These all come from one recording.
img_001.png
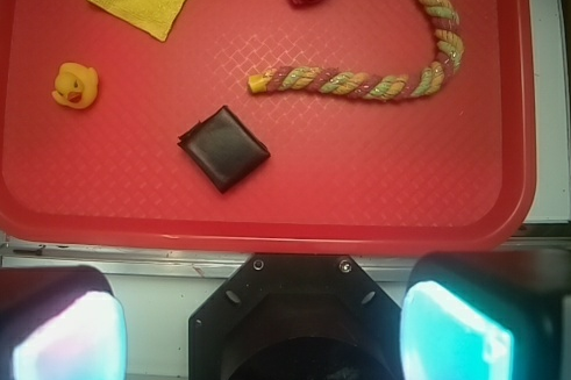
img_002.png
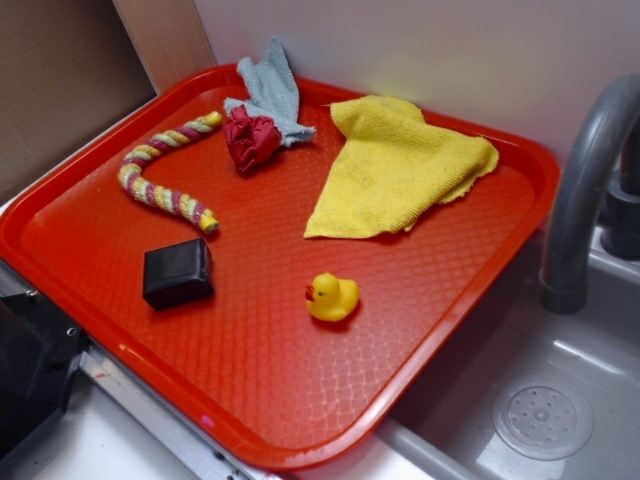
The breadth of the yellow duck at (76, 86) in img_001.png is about 30 millimetres.
